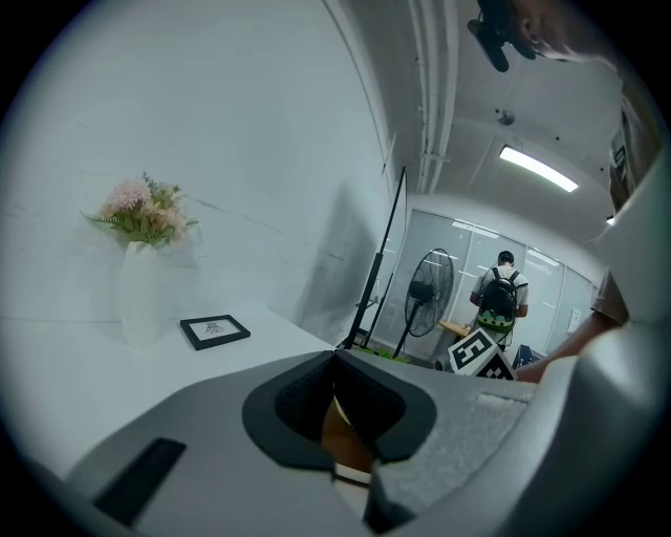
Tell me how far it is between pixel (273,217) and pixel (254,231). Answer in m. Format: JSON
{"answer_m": 0.089}
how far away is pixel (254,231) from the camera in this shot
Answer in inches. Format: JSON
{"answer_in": 18.6}
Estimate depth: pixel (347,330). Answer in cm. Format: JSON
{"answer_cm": 200.1}
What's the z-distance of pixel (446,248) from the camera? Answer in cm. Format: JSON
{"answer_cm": 231.2}
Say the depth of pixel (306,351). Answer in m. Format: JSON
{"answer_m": 0.431}
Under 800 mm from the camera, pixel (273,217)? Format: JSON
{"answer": true}
